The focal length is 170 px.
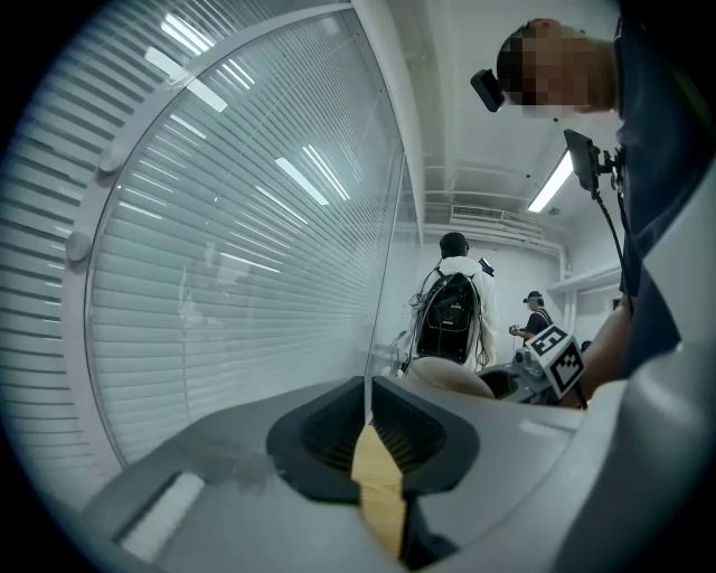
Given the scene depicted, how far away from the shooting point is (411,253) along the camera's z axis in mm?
2012

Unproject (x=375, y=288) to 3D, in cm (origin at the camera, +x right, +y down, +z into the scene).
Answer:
(7.3, -1.6, 98.6)

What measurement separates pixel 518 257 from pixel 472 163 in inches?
74.77

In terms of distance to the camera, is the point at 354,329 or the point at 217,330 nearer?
the point at 217,330

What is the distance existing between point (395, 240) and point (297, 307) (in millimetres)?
988

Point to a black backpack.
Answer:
[450, 318]

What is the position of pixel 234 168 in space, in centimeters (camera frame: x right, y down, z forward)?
(-23.1, -22.1, 22.0)

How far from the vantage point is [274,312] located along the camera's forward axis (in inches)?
14.79

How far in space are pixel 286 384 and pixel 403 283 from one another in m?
1.56

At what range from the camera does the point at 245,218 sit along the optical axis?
27.1cm

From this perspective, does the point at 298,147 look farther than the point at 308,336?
No

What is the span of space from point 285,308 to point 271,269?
109mm

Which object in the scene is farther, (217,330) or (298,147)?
(298,147)

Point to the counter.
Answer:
[379, 492]

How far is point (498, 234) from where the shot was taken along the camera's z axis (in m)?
2.31

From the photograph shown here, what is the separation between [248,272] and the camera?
0.30m

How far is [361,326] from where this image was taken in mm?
890

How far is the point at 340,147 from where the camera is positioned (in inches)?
18.85

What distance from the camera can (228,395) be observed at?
266 millimetres
